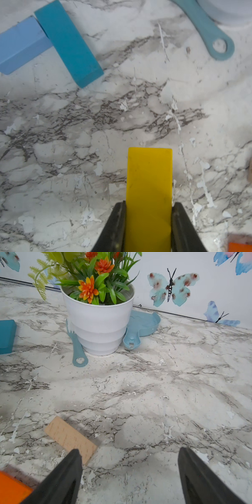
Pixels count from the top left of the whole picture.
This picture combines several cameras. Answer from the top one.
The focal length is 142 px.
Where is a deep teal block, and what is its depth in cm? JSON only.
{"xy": [68, 43], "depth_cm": 14.6}
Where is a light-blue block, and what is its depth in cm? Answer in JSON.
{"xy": [14, 47], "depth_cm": 14.4}
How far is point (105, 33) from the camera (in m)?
0.17
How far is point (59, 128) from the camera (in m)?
0.15
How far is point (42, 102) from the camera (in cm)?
15.3
